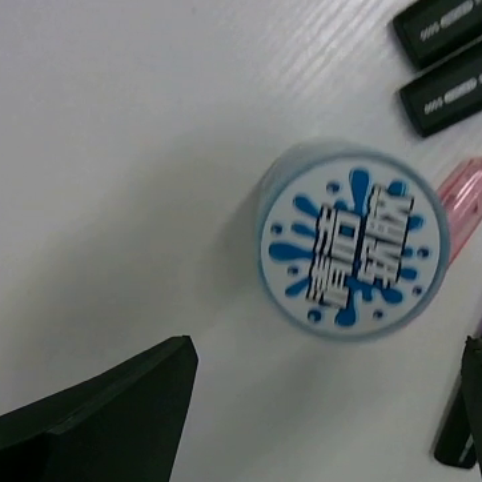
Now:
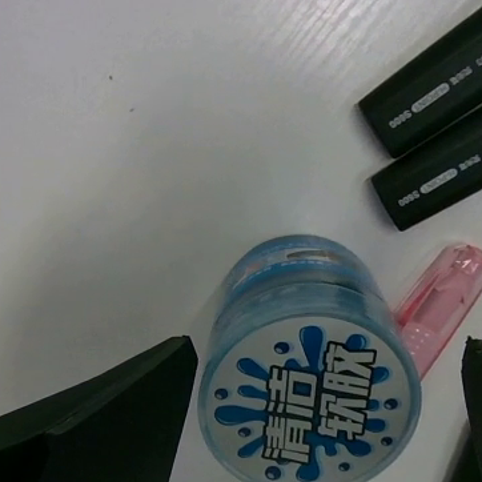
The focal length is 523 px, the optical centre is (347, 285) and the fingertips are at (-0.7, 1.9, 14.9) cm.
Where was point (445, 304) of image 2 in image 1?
[460, 212]
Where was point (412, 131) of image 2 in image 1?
[439, 43]
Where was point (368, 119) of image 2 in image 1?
[400, 32]
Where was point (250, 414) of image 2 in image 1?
[299, 253]
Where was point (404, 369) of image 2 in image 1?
[436, 219]
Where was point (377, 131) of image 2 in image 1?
[408, 43]
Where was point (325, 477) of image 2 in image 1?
[360, 324]
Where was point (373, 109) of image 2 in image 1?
[406, 21]
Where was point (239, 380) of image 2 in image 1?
[293, 216]
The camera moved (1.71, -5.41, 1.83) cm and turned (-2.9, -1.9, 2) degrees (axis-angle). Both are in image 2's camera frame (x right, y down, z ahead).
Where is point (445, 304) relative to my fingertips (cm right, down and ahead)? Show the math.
In image 1: (460, 212)
Lens distortion: small
Without the rotation = (460, 212) rotated by (2.9, 1.9, -2) degrees = (476, 180)
Disparity in y = 180 - 304 = -124 px
Pixels from centre = 180 - 285 = -105 px
Depth = (focal length * move down - pixels from centre * move ahead) / disparity = (523 * (-5.41) - (-105) * 1.83) / (-124) = (-2829.43 - (-192.15)) / (-124) = -2637.28 / (-124) = 21.3 cm
Right of the camera = (x - centre x) * depth / focal length = (445 - 347) * 21.3 / 523 = 4.0 cm
Down from the camera = (y - centre y) * depth / focal length = (304 - 285) * 21.3 / 523 = 0.8 cm
From the fingertips = (right, down, depth) - fingertips = (4.0, 0.8, 21.3) - (-0.7, 1.9, 14.9) = (4.7, -1.1, 6.4) cm
Between the fingers? no
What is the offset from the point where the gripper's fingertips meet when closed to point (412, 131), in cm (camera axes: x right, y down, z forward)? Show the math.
In image 1: (439, 43)
Lens distortion: small
Without the rotation = (439, 43) rotated by (2.9, 1.9, -2) degrees = (450, 5)
Disparity in y = 5 - 131 = -126 px
Pixels from centre = 5 - 285 = -280 px
Depth = (focal length * move down - pixels from centre * move ahead) / disparity = (523 * (-5.41) - (-280) * 1.83) / (-126) = (-2829.43 - (-512.4)) / (-126) = -2317.03 / (-126) = 18.4 cm
Right of the camera = (x - centre x) * depth / focal length = (412 - 347) * 18.4 / 523 = 2.3 cm
Down from the camera = (y - centre y) * depth / focal length = (131 - 285) * 18.4 / 523 = -5.4 cm
From the fingertips = (right, down, depth) - fingertips = (2.3, -5.4, 18.4) - (-0.7, 1.9, 14.9) = (3.0, -7.3, 3.5) cm
Between the fingers? no
